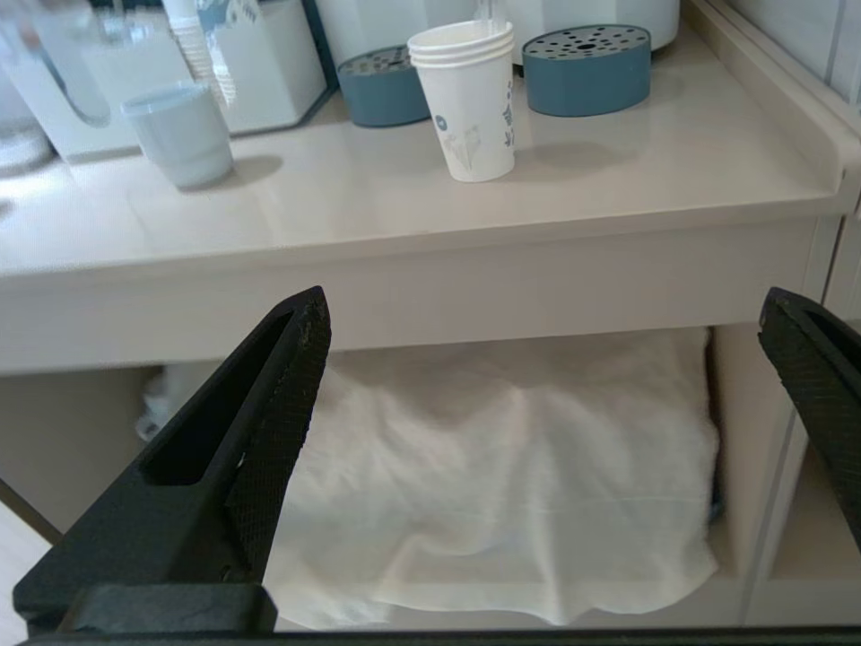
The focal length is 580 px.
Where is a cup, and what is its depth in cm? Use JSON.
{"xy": [464, 50], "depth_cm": 38.1}
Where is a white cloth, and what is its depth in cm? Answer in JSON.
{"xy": [503, 476], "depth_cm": 68.0}
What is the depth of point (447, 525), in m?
0.726
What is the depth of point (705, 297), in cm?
42.1
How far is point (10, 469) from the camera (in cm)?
64.8
